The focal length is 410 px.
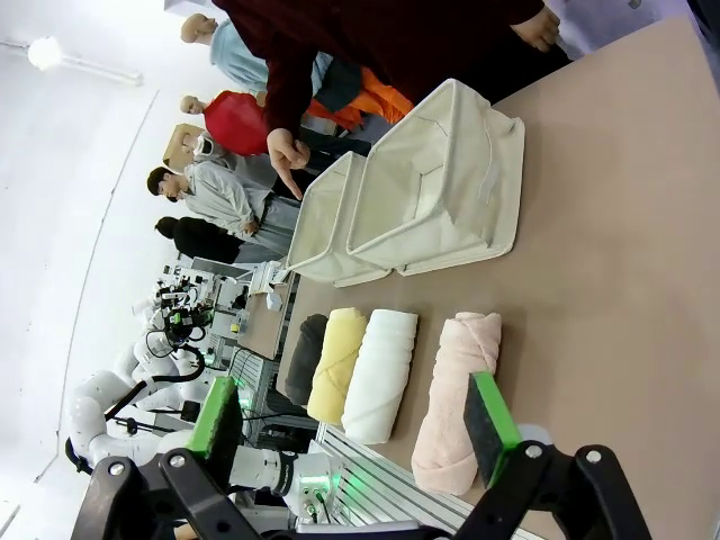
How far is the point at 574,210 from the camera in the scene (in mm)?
431

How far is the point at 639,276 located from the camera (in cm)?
33.4

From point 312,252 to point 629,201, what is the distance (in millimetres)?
752

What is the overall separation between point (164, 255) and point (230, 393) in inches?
214.56

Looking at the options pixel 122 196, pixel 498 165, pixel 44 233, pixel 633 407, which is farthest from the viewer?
pixel 122 196

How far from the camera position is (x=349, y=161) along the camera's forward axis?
778 millimetres

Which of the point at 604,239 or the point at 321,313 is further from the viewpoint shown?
the point at 321,313

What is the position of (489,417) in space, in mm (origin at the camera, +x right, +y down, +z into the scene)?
(37, 40, 107)

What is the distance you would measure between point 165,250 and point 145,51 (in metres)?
2.742

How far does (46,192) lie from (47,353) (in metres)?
2.086

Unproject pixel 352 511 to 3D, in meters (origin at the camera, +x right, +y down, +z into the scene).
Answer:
(-0.021, 0.579, 0.893)

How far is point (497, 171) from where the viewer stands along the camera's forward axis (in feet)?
1.693

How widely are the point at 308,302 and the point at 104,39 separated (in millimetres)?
5344

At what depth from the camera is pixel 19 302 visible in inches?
147.85

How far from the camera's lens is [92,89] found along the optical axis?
4.532 metres

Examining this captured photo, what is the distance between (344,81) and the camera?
196.1 centimetres

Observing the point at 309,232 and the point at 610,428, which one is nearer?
the point at 610,428

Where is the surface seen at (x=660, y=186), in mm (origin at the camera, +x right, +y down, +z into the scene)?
(306, -94, 327)

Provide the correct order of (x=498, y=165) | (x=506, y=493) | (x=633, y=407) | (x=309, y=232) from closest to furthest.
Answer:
(x=506, y=493)
(x=633, y=407)
(x=498, y=165)
(x=309, y=232)

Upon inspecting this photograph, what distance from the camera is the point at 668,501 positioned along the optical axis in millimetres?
233

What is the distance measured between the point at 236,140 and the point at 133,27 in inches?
107.63

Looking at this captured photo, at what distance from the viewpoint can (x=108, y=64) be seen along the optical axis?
434.5 centimetres

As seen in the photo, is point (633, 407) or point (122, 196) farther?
point (122, 196)
